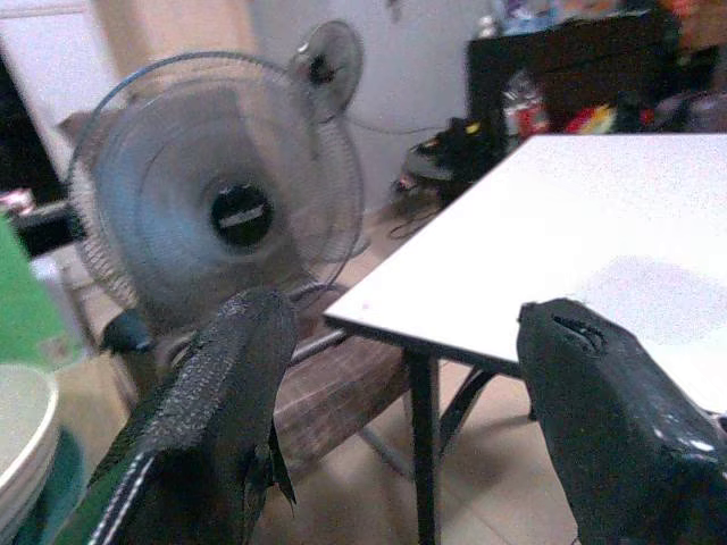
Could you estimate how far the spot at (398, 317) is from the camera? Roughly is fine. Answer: Around 0.40 m.
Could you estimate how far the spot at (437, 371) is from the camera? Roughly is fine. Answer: Around 0.42 m.
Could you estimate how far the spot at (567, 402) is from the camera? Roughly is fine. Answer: Around 0.08 m.
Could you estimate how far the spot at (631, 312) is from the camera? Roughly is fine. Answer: Around 0.35 m.
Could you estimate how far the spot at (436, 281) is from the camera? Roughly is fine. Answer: Around 0.44 m.
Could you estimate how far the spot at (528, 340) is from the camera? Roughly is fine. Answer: Around 0.10 m.
